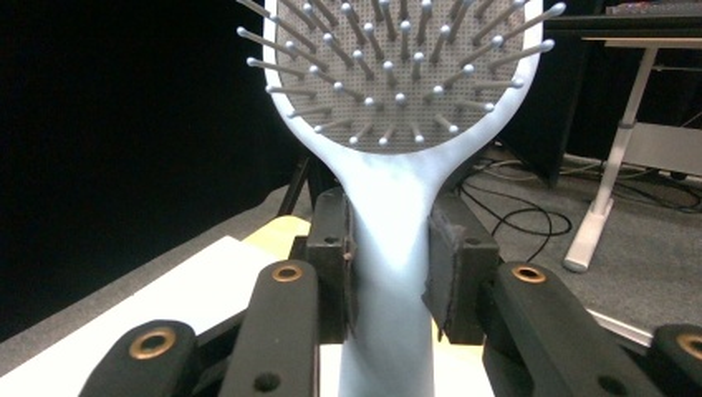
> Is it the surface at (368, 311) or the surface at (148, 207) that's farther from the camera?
The surface at (148, 207).
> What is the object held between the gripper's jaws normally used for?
Brushing and detangling hair
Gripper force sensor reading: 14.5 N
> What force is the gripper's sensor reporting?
The gripper force sensor reports 14.5 N.
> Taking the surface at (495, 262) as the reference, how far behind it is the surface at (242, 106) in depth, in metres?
Roughly 1.142m.
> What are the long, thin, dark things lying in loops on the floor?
They are black cables.
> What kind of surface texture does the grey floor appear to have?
Speckled, like carpet
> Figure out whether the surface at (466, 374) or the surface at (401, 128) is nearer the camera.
The surface at (401, 128).
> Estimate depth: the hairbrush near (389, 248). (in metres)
Roughly 0.087m.
